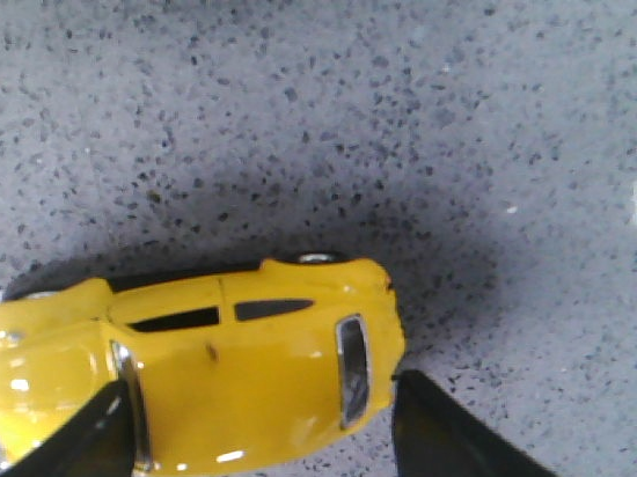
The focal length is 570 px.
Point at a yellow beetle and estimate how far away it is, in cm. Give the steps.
Location: (251, 367)
Endpoints: (182, 278), (204, 475)
Size in pixels = √((204 - 182)² + (475 - 278)²) = 198 px
True size ≈ 4.0 cm
Distance from the camera = focal length × true size / size in pixels = 570 × 4.0 / 198 = 11.5 cm
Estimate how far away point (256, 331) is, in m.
0.113
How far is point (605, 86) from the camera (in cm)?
15.9
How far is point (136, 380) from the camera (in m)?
0.111
